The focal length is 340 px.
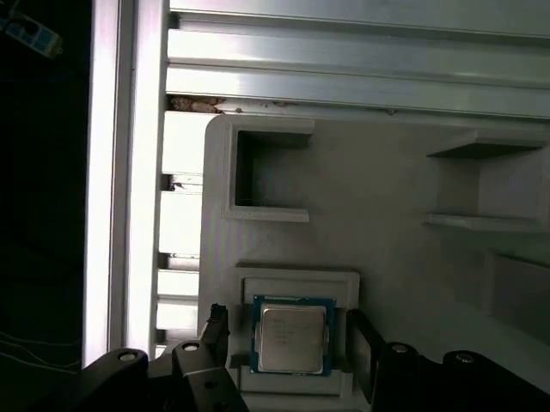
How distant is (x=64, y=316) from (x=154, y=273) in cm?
106.5

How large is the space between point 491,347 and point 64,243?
3.665 ft

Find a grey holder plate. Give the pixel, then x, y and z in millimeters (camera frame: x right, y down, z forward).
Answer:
(388, 215), at (56, 1, 167)

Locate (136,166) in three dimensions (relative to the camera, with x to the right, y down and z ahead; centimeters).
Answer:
(-7.0, -2.3, 17.3)

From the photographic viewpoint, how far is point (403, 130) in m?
0.166

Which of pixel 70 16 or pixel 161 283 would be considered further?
pixel 70 16

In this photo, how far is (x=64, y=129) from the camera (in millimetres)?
986

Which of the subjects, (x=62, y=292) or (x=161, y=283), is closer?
(x=161, y=283)

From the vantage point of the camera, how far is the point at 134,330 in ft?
0.582

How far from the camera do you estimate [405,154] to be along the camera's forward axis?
16.6cm

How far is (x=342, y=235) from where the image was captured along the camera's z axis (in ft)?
0.550

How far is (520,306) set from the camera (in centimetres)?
15.4

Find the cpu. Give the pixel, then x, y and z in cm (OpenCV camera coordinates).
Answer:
[292,335], at (0.9, 5.7, 15.7)

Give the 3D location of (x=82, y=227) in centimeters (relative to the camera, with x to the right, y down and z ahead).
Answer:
(-56.8, 4.3, 100.8)

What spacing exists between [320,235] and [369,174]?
0.038 meters

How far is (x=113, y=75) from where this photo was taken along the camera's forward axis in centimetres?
16.8

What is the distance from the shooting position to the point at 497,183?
156 millimetres

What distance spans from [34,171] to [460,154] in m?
1.152
